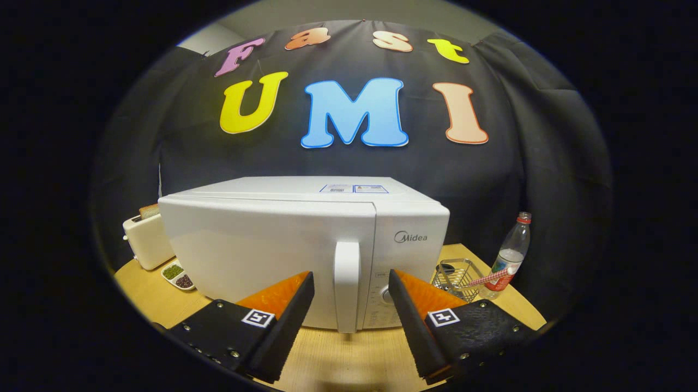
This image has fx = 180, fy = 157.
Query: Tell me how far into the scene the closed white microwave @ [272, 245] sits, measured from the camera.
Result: 14 centimetres.
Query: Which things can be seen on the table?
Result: A microwave, a toaster, a small divided dish of food, a wire basket and a plastic bottle are on the table.
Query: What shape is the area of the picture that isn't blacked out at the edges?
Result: It is roughly a rounded oval.
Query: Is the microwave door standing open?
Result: No, it's closed.
